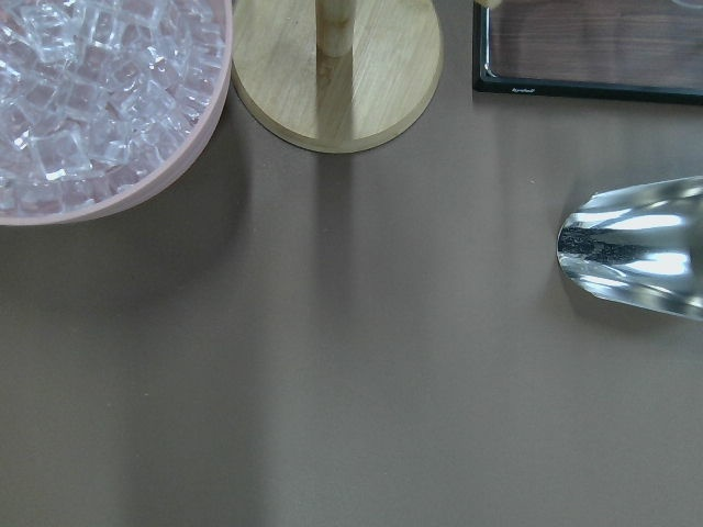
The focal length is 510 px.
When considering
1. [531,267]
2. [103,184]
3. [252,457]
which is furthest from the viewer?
[531,267]

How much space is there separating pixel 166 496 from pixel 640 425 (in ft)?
1.051

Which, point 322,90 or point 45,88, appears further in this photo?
point 322,90

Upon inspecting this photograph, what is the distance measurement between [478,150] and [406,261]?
9.4cm

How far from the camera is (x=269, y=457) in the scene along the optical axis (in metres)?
0.330

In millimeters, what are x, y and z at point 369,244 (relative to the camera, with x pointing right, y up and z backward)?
(11, 12, -347)

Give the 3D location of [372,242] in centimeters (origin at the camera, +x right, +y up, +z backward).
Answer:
(1.4, 1.4, -34.7)

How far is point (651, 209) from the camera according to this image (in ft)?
1.101

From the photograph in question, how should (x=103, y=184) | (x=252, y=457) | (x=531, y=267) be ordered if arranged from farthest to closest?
(x=531, y=267), (x=252, y=457), (x=103, y=184)

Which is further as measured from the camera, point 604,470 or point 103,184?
point 604,470

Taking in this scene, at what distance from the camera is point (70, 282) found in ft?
1.086

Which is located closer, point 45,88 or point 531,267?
point 45,88

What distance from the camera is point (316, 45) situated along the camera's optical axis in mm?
345

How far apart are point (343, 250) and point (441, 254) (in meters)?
0.067

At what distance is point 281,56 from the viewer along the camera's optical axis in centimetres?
34.5

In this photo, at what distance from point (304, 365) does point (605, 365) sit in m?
0.207

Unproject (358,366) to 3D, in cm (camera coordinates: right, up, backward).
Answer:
(0.4, -7.0, -33.9)

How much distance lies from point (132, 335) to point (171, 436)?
2.76 inches

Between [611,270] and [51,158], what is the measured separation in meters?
0.350

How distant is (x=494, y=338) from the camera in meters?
0.347

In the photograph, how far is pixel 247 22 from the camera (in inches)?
13.63

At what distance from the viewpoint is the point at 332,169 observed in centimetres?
35.0

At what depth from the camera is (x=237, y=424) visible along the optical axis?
331 mm
